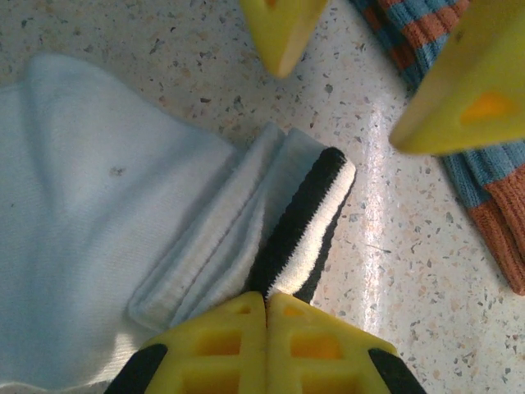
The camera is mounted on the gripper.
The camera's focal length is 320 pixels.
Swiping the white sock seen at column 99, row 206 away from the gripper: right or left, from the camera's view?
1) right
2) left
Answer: 2) left
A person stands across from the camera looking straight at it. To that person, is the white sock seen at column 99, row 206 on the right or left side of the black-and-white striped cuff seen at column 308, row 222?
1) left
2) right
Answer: 2) right
